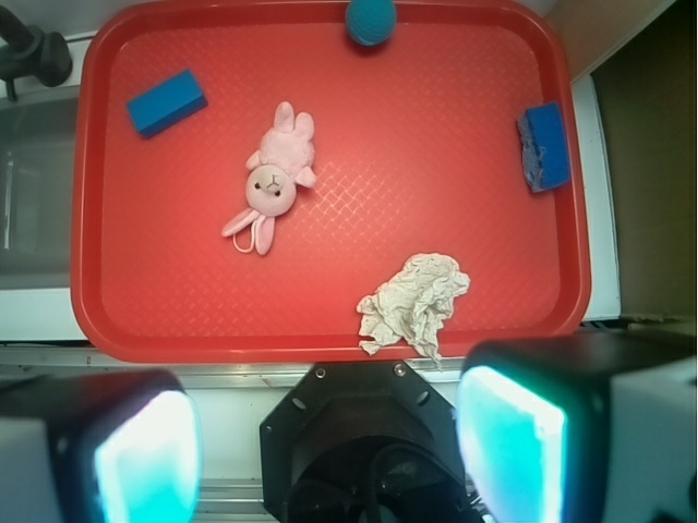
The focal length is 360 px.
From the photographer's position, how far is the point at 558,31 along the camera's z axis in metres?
0.289

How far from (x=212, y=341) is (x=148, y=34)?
10.46 inches

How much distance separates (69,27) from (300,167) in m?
0.257

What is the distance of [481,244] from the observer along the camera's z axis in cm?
28.9

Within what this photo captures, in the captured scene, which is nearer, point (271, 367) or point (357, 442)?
point (357, 442)

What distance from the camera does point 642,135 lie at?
10.49 inches

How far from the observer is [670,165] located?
245mm

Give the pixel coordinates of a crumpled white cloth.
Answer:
(414, 300)

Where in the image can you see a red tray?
(327, 327)

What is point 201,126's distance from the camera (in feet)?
0.942

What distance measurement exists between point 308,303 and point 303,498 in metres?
0.136

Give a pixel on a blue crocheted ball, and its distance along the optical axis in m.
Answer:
(371, 21), 0.270 m

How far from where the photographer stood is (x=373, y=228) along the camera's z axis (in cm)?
28.6

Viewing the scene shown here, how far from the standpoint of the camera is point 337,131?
290 mm

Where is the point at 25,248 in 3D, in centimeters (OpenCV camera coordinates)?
(-25.6, -1.5, 28.2)

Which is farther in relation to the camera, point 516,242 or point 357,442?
point 516,242

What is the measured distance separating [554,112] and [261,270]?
0.272 m

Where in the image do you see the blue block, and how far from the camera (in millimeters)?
(166, 102), 275 millimeters

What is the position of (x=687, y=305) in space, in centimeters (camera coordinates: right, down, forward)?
(26.1, 2.8, 23.6)

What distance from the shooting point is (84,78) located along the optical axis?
274 millimetres
